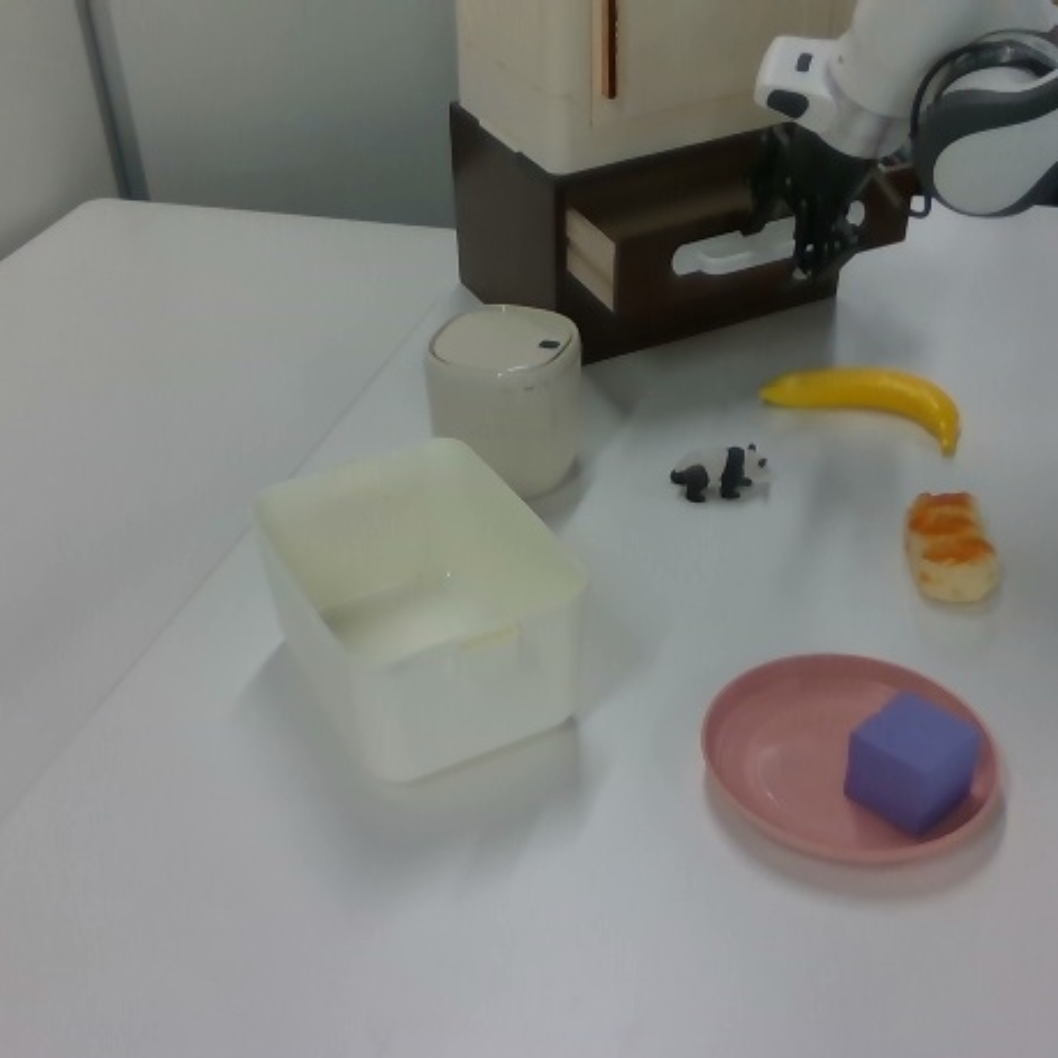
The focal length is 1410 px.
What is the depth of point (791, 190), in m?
1.233
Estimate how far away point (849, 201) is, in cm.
119.2
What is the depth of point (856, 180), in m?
1.166
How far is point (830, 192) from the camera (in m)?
1.175
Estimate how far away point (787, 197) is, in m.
1.243
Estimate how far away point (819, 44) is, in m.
1.132
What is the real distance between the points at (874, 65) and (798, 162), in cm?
12.6
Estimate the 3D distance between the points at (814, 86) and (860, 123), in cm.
4.7
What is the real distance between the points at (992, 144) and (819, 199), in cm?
23.9
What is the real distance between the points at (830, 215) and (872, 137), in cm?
10.0
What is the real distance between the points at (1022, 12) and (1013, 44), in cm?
2.3
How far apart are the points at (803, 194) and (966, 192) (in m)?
0.233
